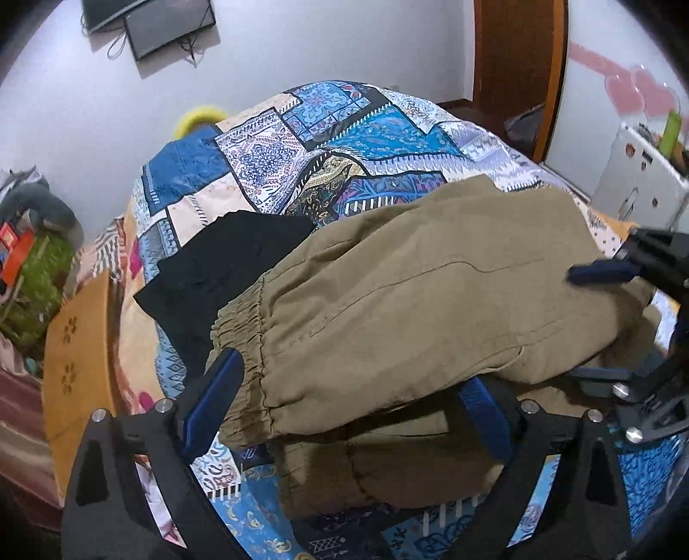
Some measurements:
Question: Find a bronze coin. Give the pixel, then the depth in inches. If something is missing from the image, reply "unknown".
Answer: unknown

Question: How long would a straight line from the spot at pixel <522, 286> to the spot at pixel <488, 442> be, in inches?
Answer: roughly 3.0 inches

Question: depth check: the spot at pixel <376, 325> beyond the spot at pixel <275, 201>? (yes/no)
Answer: no

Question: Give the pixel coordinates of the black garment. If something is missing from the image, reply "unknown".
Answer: <224, 267>

